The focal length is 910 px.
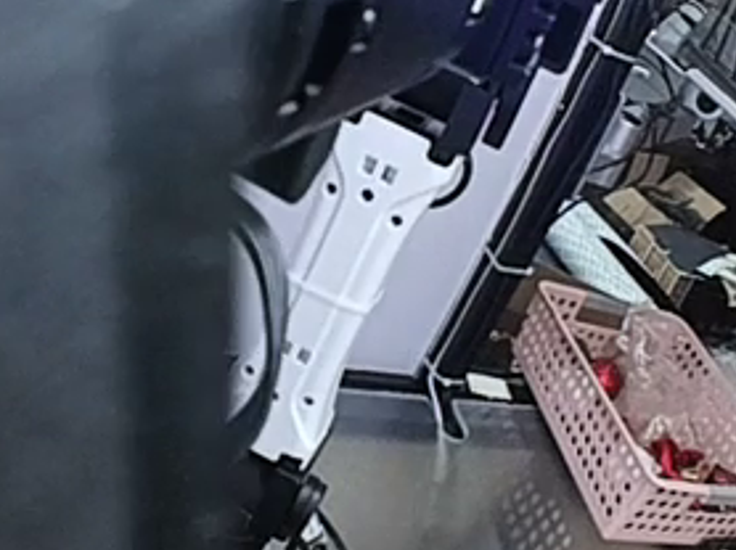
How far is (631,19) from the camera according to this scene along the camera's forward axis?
2.155ft

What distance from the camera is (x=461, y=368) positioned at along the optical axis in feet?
2.738

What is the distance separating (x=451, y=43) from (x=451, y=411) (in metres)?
0.742

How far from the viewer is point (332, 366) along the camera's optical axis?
18.27 inches

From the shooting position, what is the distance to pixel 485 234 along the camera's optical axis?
76.9 cm

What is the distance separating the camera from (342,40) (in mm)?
83

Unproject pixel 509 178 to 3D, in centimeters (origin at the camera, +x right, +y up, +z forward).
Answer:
(11.7, 7.8, 73.9)

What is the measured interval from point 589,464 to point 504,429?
0.297ft

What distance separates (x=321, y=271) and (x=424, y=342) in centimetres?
39.6

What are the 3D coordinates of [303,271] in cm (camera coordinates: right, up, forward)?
(-3.2, 0.2, 44.9)

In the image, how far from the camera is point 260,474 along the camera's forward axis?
1.620 ft

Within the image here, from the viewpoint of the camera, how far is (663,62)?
0.662 metres

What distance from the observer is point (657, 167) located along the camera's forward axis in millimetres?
3750

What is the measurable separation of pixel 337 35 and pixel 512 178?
2.199ft

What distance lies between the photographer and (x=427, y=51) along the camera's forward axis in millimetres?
105

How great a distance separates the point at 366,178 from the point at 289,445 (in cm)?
15.2

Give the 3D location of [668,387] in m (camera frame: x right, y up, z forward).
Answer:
(0.304, -0.118, 0.886)
